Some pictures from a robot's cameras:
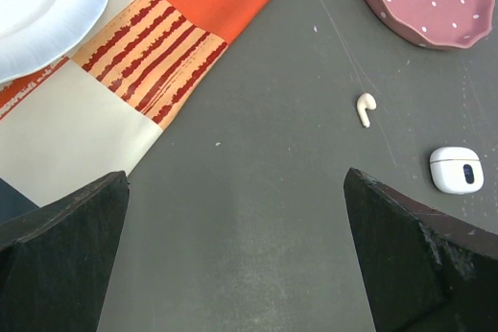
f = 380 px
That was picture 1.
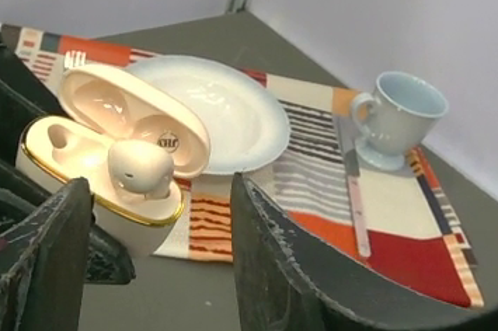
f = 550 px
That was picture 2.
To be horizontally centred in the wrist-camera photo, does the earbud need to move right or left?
right

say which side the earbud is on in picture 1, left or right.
right

